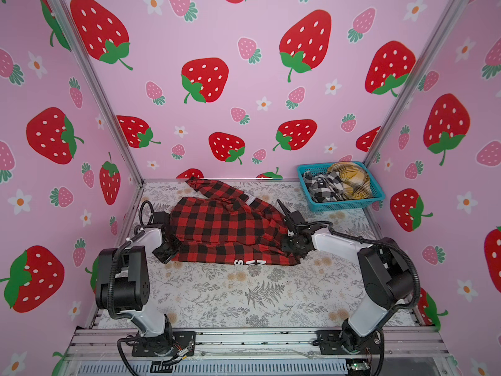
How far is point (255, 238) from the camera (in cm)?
98.8
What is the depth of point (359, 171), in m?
1.095
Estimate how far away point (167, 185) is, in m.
1.218
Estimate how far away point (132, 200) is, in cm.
121.0
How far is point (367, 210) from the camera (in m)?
1.177
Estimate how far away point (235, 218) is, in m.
1.068
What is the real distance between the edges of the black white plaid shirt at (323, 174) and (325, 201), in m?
0.163
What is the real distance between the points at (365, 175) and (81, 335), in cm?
134.1
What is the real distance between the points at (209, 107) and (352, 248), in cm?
76.7
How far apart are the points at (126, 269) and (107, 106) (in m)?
0.723
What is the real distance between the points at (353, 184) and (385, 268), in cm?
69.3
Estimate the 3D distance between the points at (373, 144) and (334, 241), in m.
0.734
